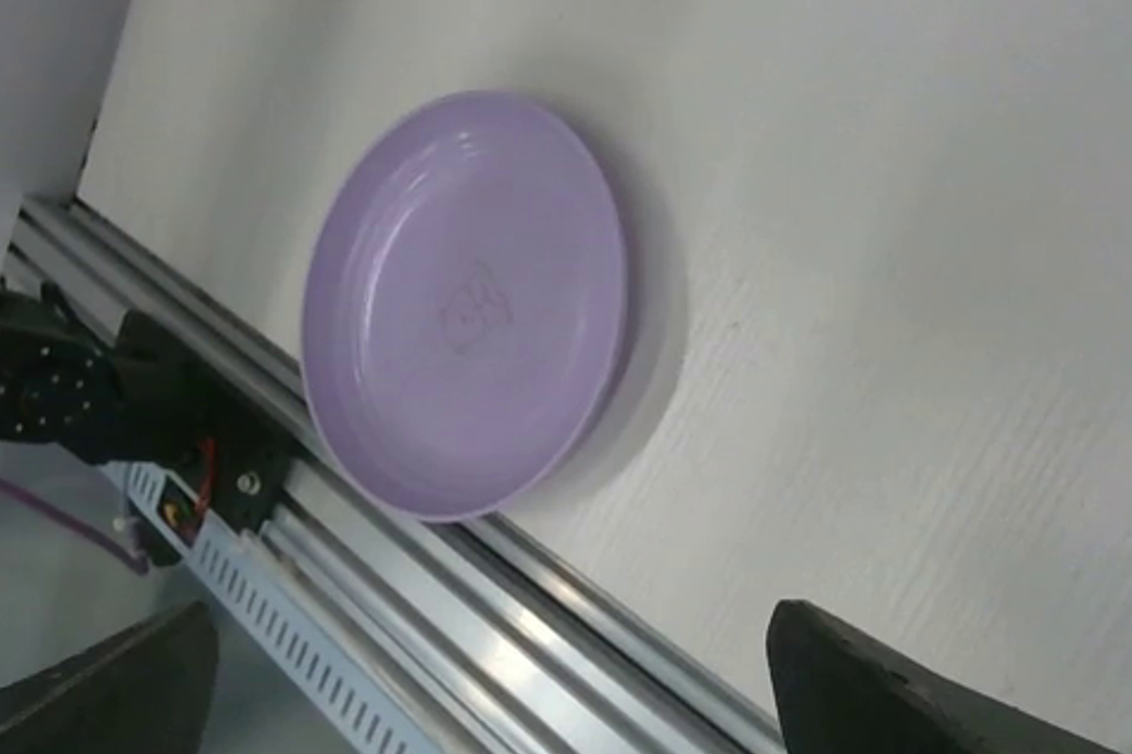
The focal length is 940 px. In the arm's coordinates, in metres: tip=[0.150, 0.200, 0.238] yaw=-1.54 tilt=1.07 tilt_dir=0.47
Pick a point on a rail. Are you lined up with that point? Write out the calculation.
Rail: at (538, 688)
Spot straight below the gripper: (891, 566)
Gap right in the image ≈ -0.157 m
Gap up in the image ≈ -0.060 m
Image right, in the arm's axes = (cos(yaw), sin(yaw)) = (cos(-1.54), sin(-1.54)) = (0.031, -1.000)
Image up, in the arm's axes = (-sin(yaw), cos(yaw)) = (1.000, 0.031)
Move = gap right · image right + gap up · image up = -0.157 · (0.031, -1.000) + (-0.060) · (1.000, 0.031) = (-0.065, 0.155) m
New position = tip + move = (0.150, 0.200) + (-0.065, 0.155) = (0.085, 0.355) m
Length of the move = √((-0.065)² + 0.155²) = 0.168 m
Lined up (within 0.02 m)? 0.168 ≥ 0.02, so no
